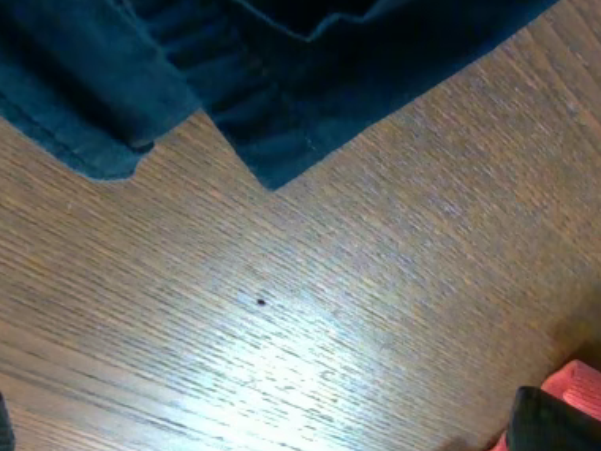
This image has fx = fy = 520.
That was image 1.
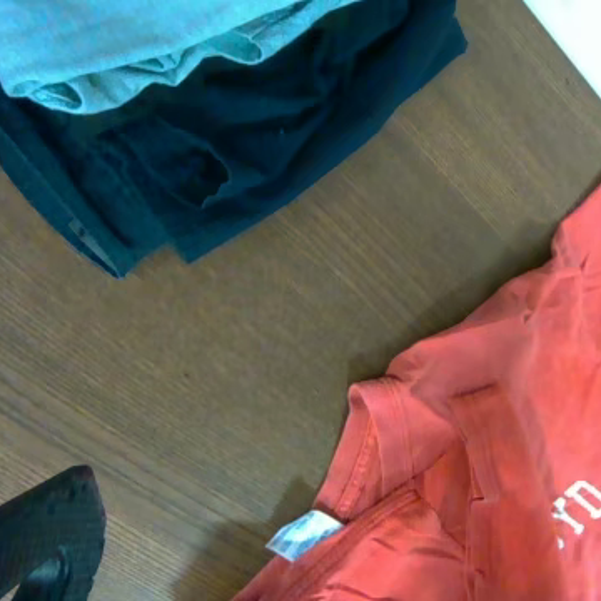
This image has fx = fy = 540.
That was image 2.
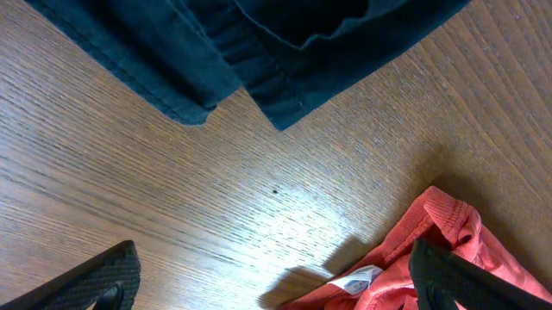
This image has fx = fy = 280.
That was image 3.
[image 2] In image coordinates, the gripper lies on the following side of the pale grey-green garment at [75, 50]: right.
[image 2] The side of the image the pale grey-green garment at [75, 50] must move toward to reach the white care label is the right.
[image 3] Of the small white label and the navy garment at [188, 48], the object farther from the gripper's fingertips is the small white label.
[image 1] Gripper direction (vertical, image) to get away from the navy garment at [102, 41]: down.
